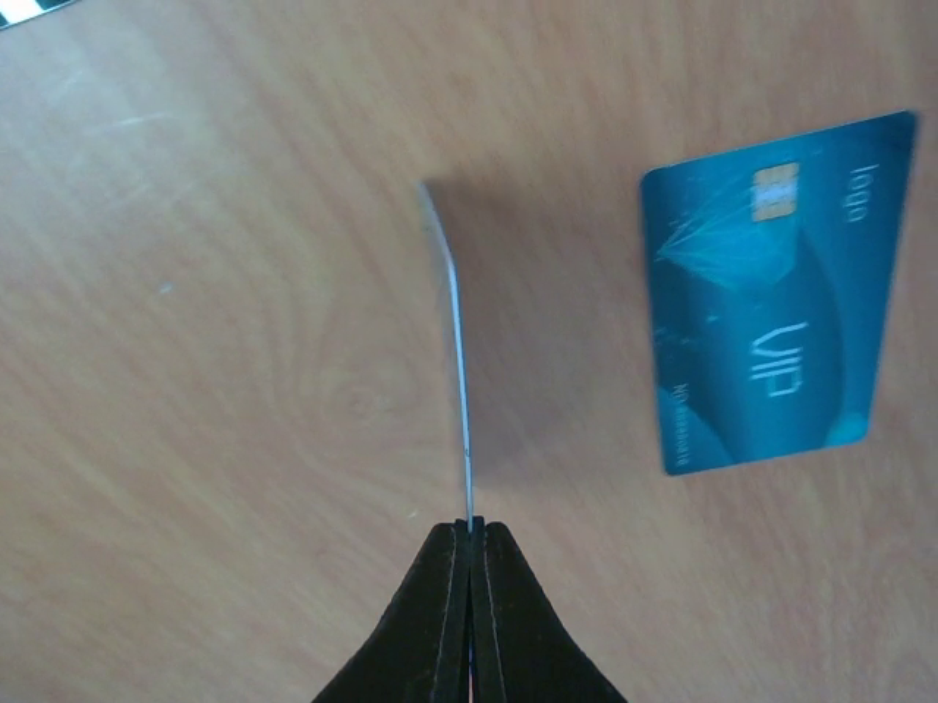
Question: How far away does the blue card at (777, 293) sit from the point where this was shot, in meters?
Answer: Looking through the camera, the blue card at (777, 293) is about 0.129 meters away.

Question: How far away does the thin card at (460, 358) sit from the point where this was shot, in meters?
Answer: Looking through the camera, the thin card at (460, 358) is about 0.134 meters away.

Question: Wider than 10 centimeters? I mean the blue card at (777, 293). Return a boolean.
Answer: false

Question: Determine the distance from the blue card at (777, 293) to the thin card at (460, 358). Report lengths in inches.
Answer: The distance from the blue card at (777, 293) to the thin card at (460, 358) is 2.9 inches.

